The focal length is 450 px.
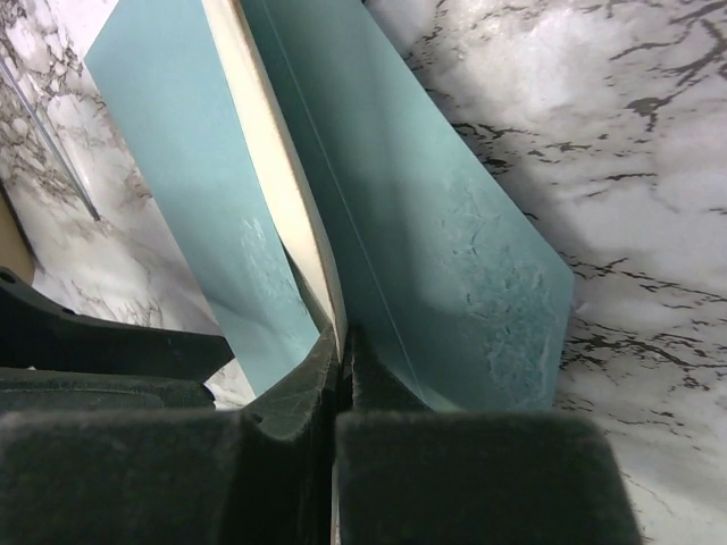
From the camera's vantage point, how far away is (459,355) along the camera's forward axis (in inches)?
4.84

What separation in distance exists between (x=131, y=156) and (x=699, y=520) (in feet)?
0.77

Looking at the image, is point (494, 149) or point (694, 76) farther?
point (494, 149)

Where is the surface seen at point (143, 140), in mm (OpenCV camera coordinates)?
(-91, -55, 181)

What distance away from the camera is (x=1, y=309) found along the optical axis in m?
0.20

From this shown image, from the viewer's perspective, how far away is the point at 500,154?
0.09 metres

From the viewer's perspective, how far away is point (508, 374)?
0.12 m

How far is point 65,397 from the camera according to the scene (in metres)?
0.14

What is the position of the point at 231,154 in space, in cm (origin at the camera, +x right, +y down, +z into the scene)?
(-4.6, -4.1, 15.0)

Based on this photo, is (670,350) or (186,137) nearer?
(670,350)

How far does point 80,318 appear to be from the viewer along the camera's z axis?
20.9 centimetres

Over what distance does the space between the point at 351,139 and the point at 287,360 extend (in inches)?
4.11

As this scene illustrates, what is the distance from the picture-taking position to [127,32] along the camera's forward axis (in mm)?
154

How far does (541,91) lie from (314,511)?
0.269ft

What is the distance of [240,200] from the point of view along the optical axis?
158mm

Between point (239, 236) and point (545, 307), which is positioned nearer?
point (545, 307)

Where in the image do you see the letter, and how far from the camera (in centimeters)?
(273, 149), 13.1 centimeters
